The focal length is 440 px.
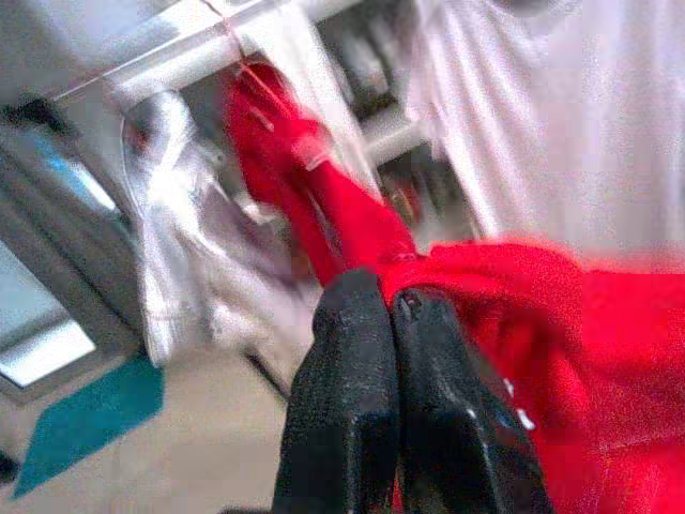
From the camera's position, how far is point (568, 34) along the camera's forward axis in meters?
0.540

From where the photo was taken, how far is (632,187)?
634 millimetres

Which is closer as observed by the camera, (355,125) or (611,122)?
(611,122)

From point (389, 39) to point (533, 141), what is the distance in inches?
20.89

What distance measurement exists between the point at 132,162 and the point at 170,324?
0.650 ft

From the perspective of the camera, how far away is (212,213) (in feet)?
1.566

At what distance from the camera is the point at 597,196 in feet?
2.185

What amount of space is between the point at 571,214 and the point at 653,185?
0.398 feet

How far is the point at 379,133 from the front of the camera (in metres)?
1.042

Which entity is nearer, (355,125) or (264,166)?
(264,166)

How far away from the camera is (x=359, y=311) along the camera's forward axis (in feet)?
0.240

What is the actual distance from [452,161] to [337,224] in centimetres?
33.2

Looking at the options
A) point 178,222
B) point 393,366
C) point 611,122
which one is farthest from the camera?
point 611,122

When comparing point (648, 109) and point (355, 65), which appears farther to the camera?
point (355, 65)

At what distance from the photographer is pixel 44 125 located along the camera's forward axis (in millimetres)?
463

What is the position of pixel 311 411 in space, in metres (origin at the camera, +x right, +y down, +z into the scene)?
(-0.005, 0.022, 0.061)

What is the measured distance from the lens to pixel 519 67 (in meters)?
0.597

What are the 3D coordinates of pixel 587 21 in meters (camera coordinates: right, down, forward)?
(0.293, -0.285, 0.522)

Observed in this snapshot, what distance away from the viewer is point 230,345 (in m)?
0.589

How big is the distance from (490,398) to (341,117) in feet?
3.351

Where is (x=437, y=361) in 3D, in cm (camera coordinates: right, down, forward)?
(1.4, 1.5, 6.4)

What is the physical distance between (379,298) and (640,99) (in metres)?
0.643

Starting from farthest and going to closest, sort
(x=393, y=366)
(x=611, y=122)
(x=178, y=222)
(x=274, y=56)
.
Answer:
1. (x=274, y=56)
2. (x=611, y=122)
3. (x=178, y=222)
4. (x=393, y=366)
